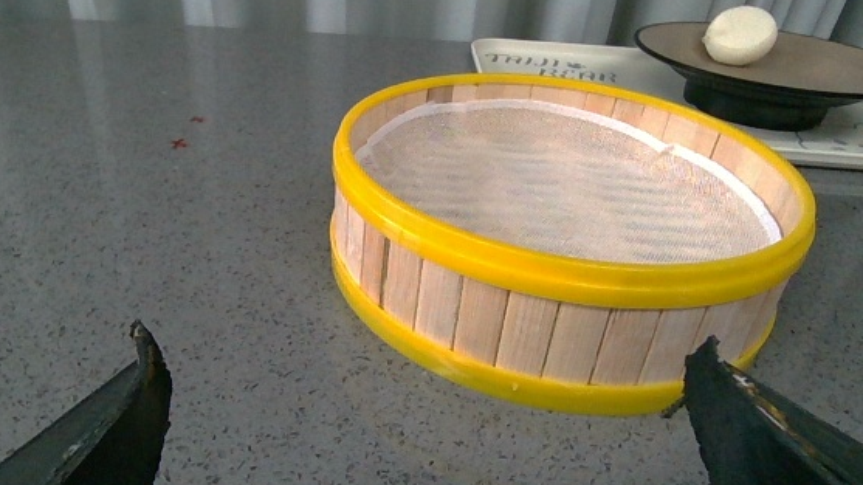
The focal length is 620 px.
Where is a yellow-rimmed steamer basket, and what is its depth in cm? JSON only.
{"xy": [538, 327], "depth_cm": 22.0}
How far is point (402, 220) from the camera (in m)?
0.234
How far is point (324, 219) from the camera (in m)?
0.356
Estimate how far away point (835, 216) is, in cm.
39.1
